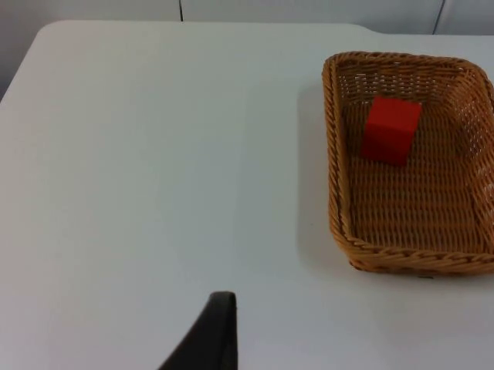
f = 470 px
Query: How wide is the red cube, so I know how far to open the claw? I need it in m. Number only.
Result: 0.047
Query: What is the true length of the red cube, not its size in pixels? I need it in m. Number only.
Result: 0.069
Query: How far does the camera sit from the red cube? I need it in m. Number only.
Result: 0.493
